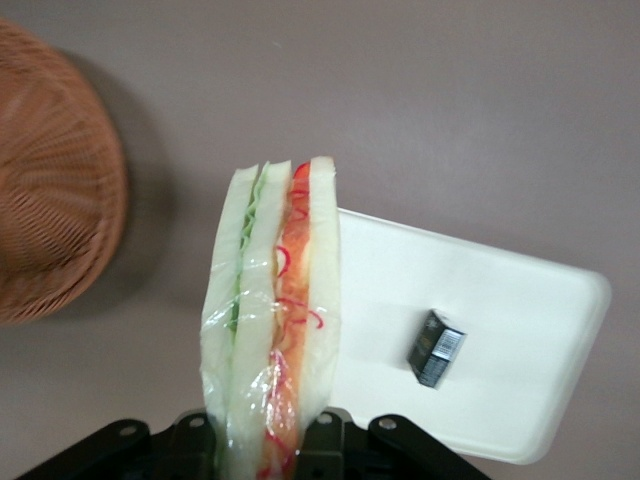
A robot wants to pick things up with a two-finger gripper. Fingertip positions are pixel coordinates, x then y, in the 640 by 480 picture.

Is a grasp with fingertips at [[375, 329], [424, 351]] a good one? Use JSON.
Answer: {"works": false, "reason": "finger_hits_object"}

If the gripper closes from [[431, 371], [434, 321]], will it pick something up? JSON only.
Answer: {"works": false, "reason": "too_narrow"}

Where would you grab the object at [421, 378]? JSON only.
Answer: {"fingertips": [[407, 337], [456, 357]]}

